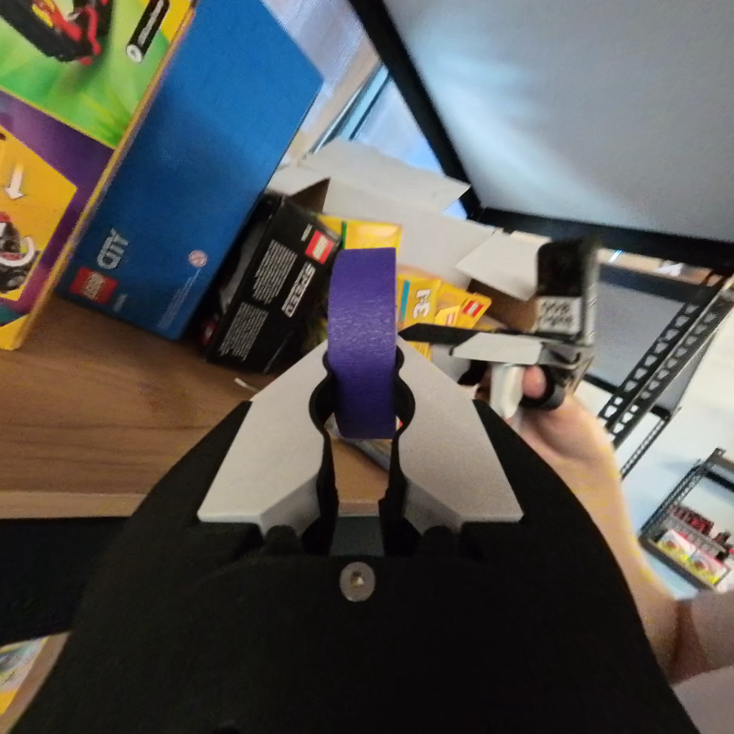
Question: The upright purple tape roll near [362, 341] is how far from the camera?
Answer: roughly 11.1cm

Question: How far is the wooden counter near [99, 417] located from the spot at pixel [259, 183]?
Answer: roughly 18.7cm

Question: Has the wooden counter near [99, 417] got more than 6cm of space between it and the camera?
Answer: yes

